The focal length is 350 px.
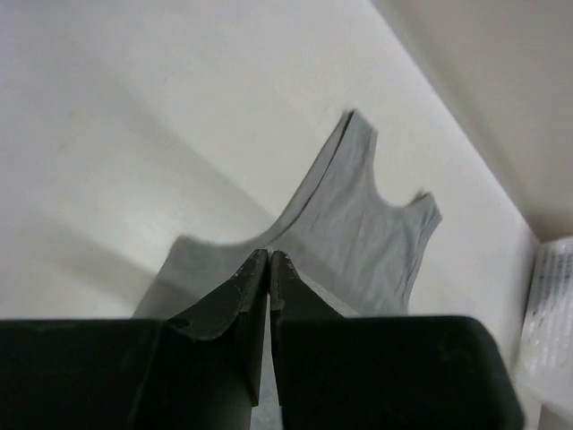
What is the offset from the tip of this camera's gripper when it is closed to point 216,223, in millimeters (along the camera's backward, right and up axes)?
(-151, -50, 14)

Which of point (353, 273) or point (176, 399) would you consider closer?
point (176, 399)

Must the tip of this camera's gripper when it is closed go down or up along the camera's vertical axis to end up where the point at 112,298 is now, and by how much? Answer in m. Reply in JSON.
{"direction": "down", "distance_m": 0.041}

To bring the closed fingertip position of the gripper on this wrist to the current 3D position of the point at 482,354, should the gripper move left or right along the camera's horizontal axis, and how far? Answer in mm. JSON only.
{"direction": "right", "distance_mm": 23}

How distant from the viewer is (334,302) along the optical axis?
0.375 metres

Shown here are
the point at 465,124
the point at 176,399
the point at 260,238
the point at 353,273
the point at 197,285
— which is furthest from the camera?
the point at 465,124

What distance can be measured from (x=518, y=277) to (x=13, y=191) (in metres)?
0.758

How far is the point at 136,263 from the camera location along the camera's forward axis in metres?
0.262

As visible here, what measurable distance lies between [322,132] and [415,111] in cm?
18.3

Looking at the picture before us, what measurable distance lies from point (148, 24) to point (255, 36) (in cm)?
10.2

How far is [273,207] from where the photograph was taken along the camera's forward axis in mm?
336

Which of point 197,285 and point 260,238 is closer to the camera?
point 197,285

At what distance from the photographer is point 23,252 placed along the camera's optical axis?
223mm

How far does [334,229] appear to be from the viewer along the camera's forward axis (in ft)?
1.246

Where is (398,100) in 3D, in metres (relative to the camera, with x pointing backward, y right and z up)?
(-0.458, 0.157, 0.157)

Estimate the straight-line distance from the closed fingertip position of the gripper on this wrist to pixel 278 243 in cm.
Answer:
18.8

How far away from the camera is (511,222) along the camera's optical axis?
638 mm

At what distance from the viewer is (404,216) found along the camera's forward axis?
452 mm

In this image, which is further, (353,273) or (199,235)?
(353,273)

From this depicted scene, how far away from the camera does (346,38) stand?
40.6 cm

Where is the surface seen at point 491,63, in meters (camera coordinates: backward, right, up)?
(-0.457, 0.280, 0.208)

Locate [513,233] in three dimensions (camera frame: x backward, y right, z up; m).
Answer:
(-0.641, 0.433, -0.025)

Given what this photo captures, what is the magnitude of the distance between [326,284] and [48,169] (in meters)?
0.267

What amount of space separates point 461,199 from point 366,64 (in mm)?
263

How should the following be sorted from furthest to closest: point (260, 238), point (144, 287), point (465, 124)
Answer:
1. point (465, 124)
2. point (260, 238)
3. point (144, 287)

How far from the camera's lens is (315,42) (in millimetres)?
378

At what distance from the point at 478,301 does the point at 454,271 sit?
8.7 cm
